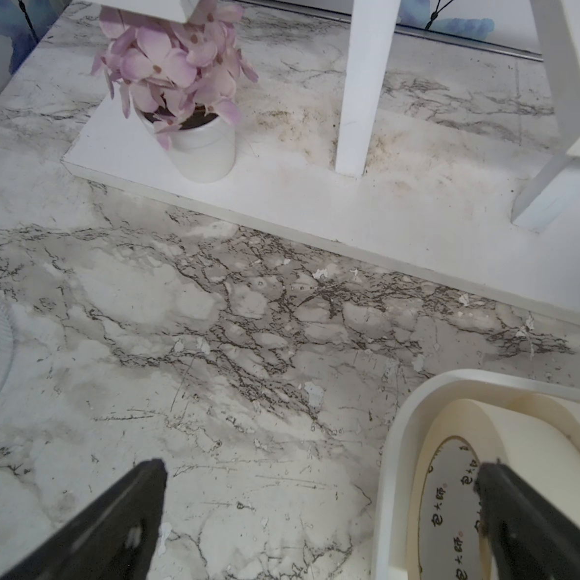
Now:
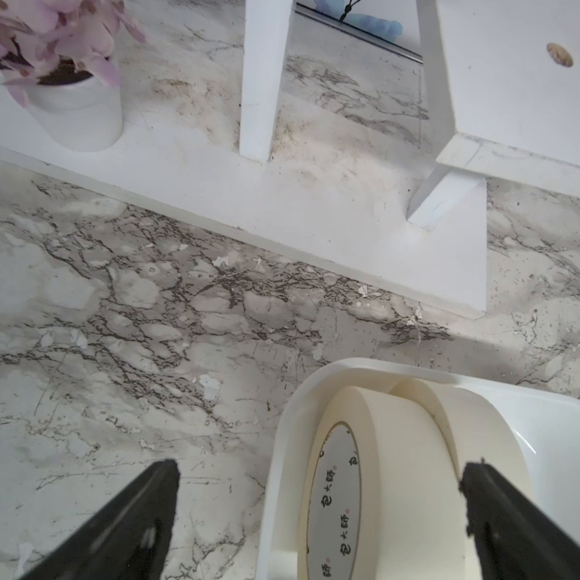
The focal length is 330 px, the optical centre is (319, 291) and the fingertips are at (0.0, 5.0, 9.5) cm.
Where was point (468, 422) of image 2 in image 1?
out of view
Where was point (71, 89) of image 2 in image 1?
[201, 130]
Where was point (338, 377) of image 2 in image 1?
[449, 388]
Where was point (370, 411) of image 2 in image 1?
[495, 428]
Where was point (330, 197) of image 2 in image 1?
[425, 205]
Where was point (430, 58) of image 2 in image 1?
[549, 46]
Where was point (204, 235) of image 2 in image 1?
[305, 250]
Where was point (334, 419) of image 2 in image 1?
[445, 433]
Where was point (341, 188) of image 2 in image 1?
[436, 195]
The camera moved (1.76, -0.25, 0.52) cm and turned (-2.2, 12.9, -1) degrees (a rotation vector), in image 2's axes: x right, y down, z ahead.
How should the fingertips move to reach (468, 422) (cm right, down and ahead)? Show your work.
Match in image 1: out of view, so can't triangulate
Estimated depth ≈ 15.2 cm
Right of the camera ≈ 6.8 cm
Down from the camera ≈ 5.6 cm
From the fingertips = (right, down, depth) − fingertips = (6.8, 5.6, 15.2) − (0.0, 5.0, 9.5) = (6.8, 0.6, 5.7) cm
Between the fingers? no
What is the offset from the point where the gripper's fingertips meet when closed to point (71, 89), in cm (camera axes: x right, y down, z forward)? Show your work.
Match in image 1: (201, 130)
Lens distortion: small
Without the rotation = (201, 130) rotated by (2.2, -12.9, 1) degrees = (108, 91)
Shift in x = 108 − 71 = 37 px
Pixels from centre = 108 − 319 = -211 px
Depth = (focal length × move right − pixels from centre × move ahead) / shift = (330 × 1.76 − (-211) × 0.52) / 37 = (580.8 − (-109.72)) / 37 = 690.52 / 37 = 18.7 cm
Right of the camera ≈ -14.1 cm
Down from the camera ≈ -10.8 cm
From the fingertips = (right, down, depth) − fingertips = (-14.1, -10.8, 18.7) − (0.0, 5.0, 9.5) = (-14.1, -15.8, 9.2) cm
Between the fingers? no
